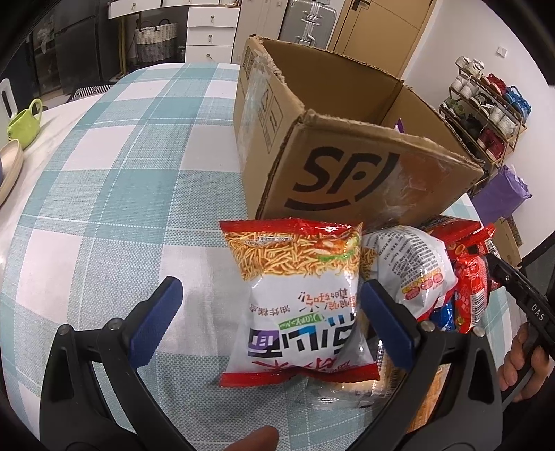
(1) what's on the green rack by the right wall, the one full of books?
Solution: it's holding shoes, not books
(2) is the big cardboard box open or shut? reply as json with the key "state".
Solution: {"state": "open"}
(3) the spot at pixel <338, 59> or the spot at pixel <195, 108> nearer to camera
Solution: spot at pixel <338, 59>
(4) Camera-wise, the point at <104, 194> or the spot at pixel <401, 159>, which is closer?
Solution: spot at pixel <401, 159>
(5) The spot at pixel <214, 200>: more than 0.092 metres from the lens or not?
Solution: Yes
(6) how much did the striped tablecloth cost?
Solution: can't tell from the photo
(7) Distance of the point at <298, 298> from the lens (m)?
Solution: 0.110
